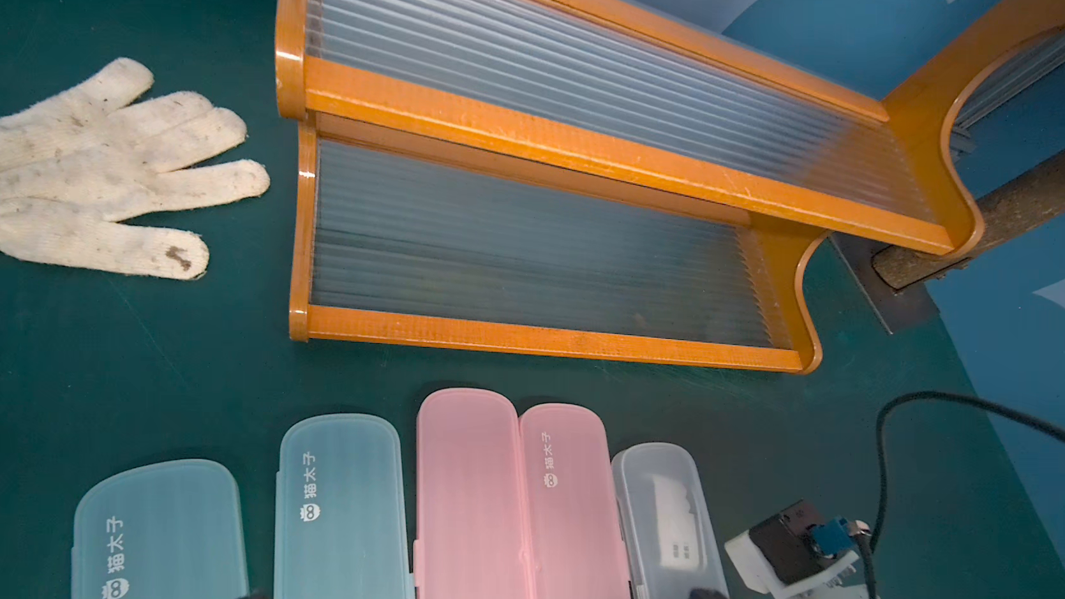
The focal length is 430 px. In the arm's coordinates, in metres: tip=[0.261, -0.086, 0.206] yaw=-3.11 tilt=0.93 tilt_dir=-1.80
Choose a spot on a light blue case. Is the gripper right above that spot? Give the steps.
Light blue case: pixel (344, 584)
Spot straight below the gripper: (379, 572)
Offset right in the image ≈ -0.019 m
Offset up in the image ≈ -0.005 m
Image right, in the arm's axes = (cos(yaw), sin(yaw)) = (cos(-3.11), sin(-3.11)) = (-1.000, -0.032)
Image up, in the arm's axes = (-sin(yaw), cos(yaw)) = (0.032, -1.000)
Move = offset right × image right + offset up × image up = -0.019 × (-1.000, -0.032) + (-0.005) × (0.032, -1.000) = (0.019, 0.006) m
Goal = tip + move = (0.261, -0.086) + (0.019, 0.006) = (0.280, -0.080) m
Distance to move = √(0.019² + 0.006²) = 0.01992 m
Lined up (within 0.02 m)? 0.01992 < 0.02, so yes
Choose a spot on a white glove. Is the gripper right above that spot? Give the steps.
White glove: pixel (34, 188)
Spot straight below the gripper: (379, 572)
Offset right in the image ≈ -0.231 m
Offset up in the image ≈ 0.206 m
Image right, in the arm's axes = (cos(yaw), sin(yaw)) = (cos(-3.11), sin(-3.11)) = (-1.000, -0.032)
Image up, in the arm's axes = (-sin(yaw), cos(yaw)) = (0.032, -1.000)
Move = offset right × image right + offset up × image up = -0.231 × (-1.000, -0.032) + 0.206 × (0.032, -1.000) = (0.238, -0.199) m
Goal = tip + move = (0.261, -0.086) + (0.238, -0.199) = (0.499, -0.285) m
Distance to move = √(0.238² + (-0.199)²) = 0.310 m
Lined up (within 0.02 m)? 0.310 ≥ 0.02, so no
